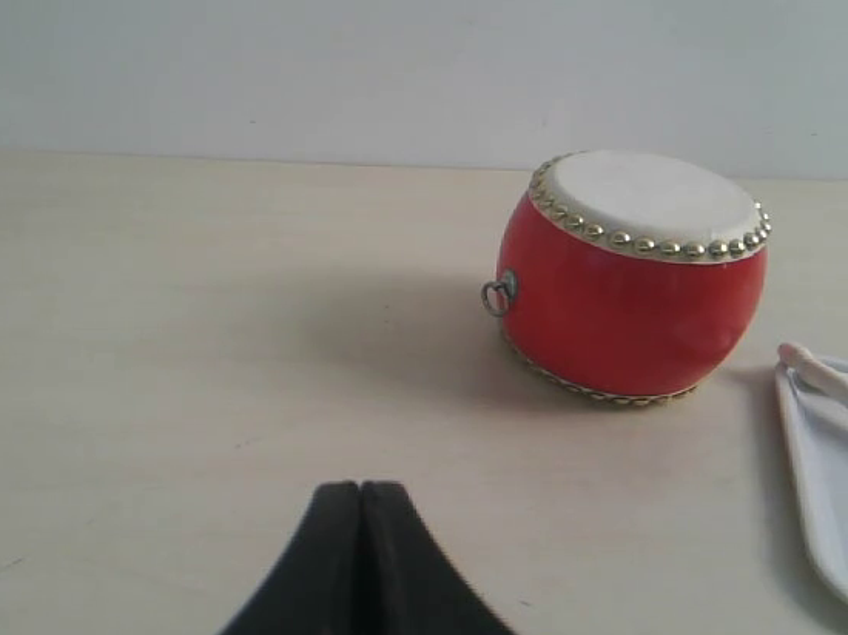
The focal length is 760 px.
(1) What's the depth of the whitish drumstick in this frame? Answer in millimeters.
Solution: 427
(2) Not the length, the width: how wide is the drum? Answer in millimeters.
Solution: 133
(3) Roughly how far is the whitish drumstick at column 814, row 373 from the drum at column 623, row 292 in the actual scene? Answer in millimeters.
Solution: 143
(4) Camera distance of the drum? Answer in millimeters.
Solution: 371
